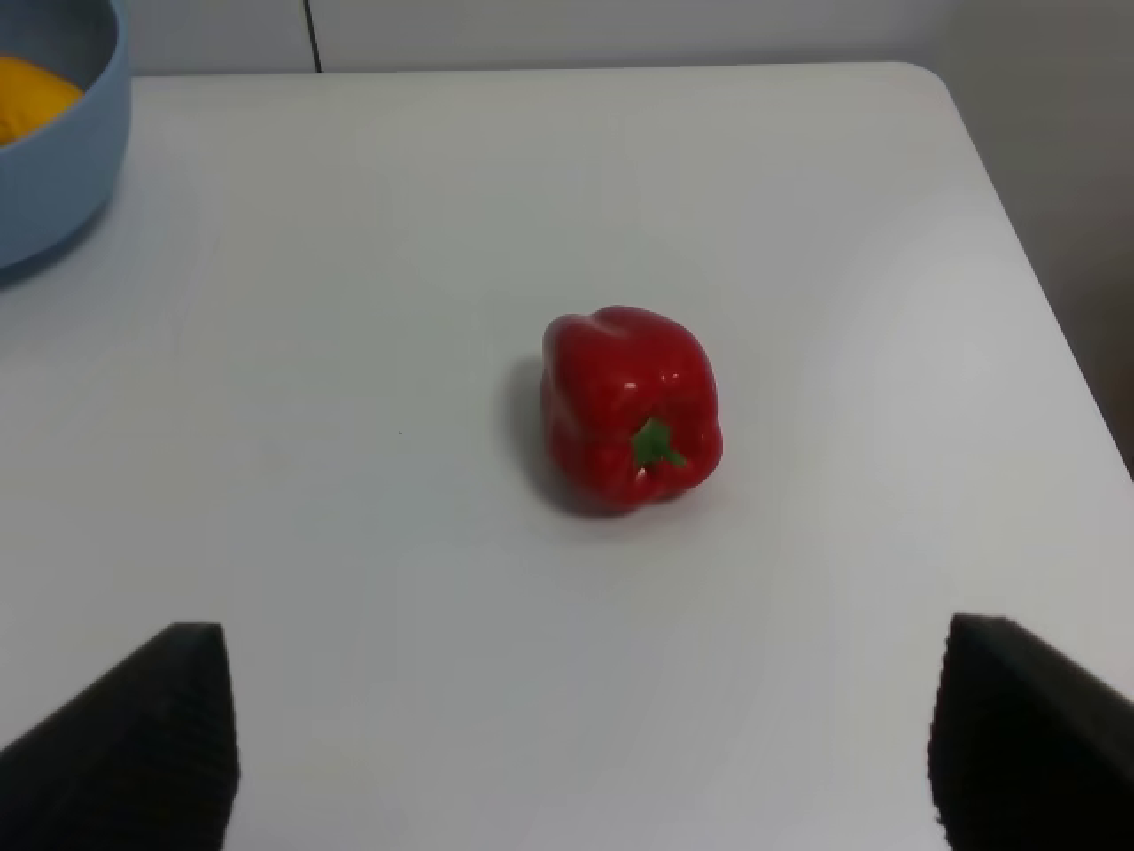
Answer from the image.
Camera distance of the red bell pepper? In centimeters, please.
43.1cm
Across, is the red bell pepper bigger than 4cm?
yep
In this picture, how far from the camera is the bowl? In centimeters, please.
49.3cm
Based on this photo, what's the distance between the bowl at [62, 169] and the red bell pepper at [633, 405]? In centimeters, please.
28.6cm
